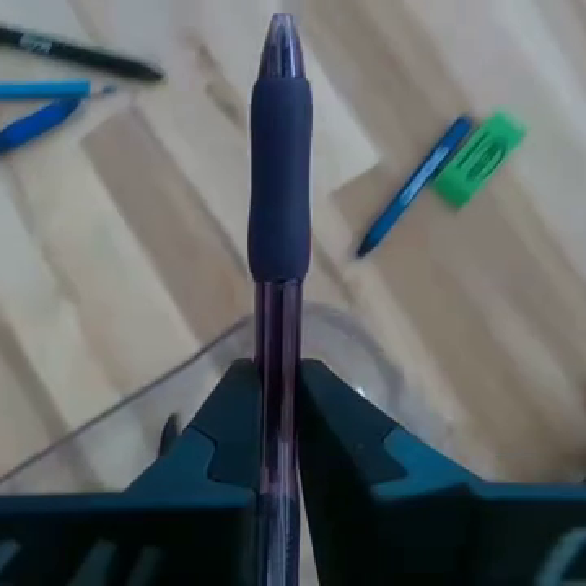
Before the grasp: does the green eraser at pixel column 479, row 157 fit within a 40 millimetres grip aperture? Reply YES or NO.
YES
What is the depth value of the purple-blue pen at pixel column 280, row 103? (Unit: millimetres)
Around 93 millimetres.
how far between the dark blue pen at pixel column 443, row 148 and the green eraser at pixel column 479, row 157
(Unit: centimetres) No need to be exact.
It's about 2 centimetres.
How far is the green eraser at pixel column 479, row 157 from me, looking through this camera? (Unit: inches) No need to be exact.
That's 10 inches.
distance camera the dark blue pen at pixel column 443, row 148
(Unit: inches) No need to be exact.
Maybe 11 inches.
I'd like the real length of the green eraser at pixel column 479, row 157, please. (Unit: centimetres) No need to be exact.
It's 5 centimetres long.
